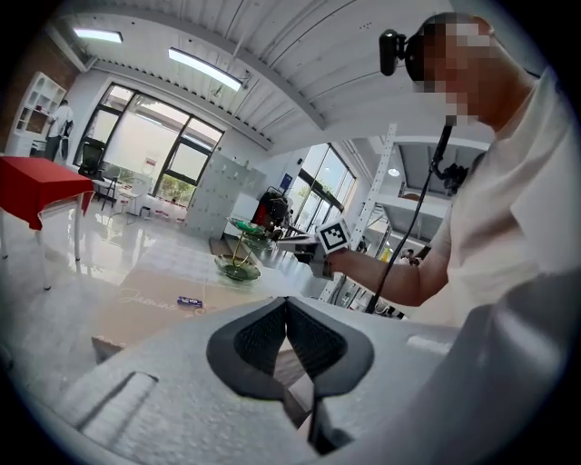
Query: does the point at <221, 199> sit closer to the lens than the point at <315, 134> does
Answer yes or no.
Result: No.
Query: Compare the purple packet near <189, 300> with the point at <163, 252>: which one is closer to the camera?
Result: Measured from the camera, the closer of the purple packet near <189, 300> and the point at <163, 252> is the purple packet near <189, 300>.
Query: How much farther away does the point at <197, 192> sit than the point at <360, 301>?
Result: With the point at <360, 301> set to zero depth, the point at <197, 192> sits at 1.74m.
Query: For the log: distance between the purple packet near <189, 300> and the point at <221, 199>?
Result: distance from the purple packet near <189, 300> to the point at <221, 199> is roughly 2.88m
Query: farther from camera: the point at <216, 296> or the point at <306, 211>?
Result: Out of the point at <216, 296> and the point at <306, 211>, the one further from the camera is the point at <306, 211>.
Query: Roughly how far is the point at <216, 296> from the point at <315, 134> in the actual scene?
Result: Between the point at <216, 296> and the point at <315, 134>, the distance is 2.70m.
